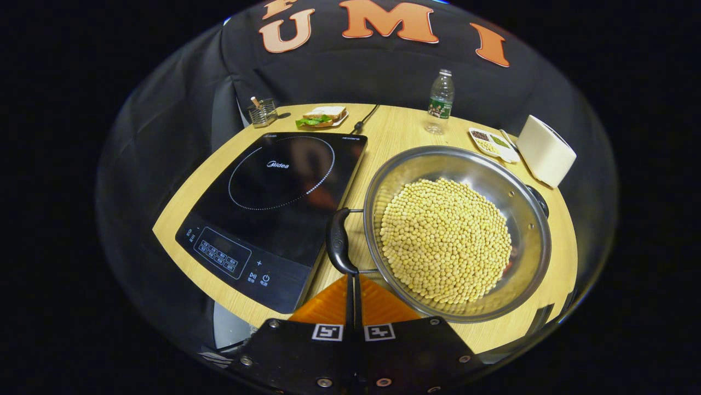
Point 485,259 is how far from point 207,196 in centimeters? Number only. 45.6
I need to know which of point 335,124 and point 207,196 is farther from the camera. point 335,124
distance from point 301,229 to point 300,326 in centimeters? Number only. 13.8
How far is point 300,326 from me, looking through this camera in centimeters? Number only. 6.2
Give me the depth of point 429,176. I need it in centimeters. Number only. 27.2
